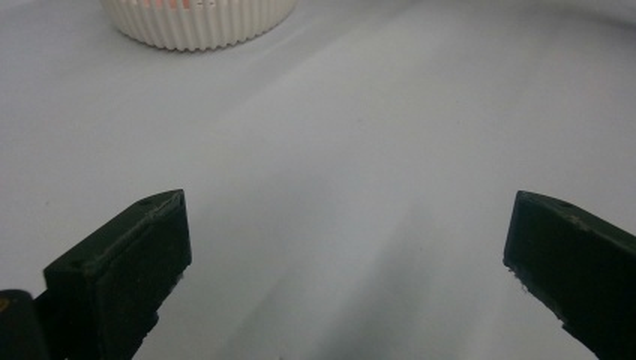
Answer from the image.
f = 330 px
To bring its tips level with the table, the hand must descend 4.0 cm.
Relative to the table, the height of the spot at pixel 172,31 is 2.0 cm.
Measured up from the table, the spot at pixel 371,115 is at 0.0 cm.
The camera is 13.2 cm above the table.
